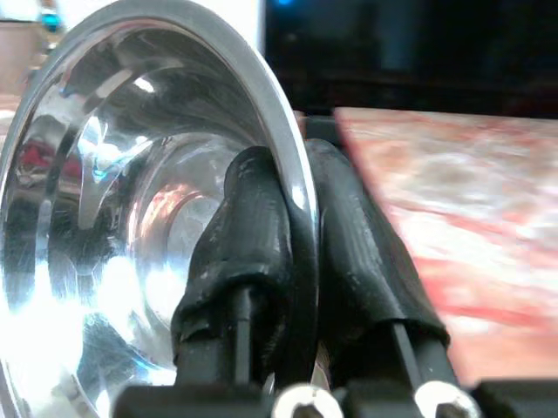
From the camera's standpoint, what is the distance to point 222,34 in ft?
0.248

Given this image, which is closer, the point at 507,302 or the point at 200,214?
the point at 200,214

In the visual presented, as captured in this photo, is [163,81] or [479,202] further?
[479,202]

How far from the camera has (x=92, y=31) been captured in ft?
0.340

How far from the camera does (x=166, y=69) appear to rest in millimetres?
114

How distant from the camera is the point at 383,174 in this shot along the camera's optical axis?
54.1 cm

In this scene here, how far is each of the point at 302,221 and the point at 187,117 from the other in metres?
0.083

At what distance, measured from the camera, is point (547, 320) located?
27.4 centimetres

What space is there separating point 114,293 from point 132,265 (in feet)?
0.046

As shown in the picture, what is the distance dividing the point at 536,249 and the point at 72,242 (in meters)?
0.421

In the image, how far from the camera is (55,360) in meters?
0.140

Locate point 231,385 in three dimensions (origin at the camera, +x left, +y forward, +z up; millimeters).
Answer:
(7, 52, -27)

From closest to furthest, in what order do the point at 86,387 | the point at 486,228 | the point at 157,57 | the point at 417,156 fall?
the point at 157,57 < the point at 86,387 < the point at 486,228 < the point at 417,156

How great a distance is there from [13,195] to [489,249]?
15.59 inches

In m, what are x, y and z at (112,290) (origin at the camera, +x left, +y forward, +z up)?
(0.069, 0.148, -0.036)

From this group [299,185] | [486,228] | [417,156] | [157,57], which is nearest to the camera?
[299,185]

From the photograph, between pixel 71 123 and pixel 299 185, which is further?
pixel 71 123

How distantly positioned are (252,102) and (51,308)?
0.426 ft

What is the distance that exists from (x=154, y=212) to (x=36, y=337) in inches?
2.62

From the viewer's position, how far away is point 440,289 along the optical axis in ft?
0.987

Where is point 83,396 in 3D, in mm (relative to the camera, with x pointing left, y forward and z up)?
(75, 137, -74)

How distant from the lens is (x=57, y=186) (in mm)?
144

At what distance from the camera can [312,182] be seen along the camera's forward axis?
0.211ft
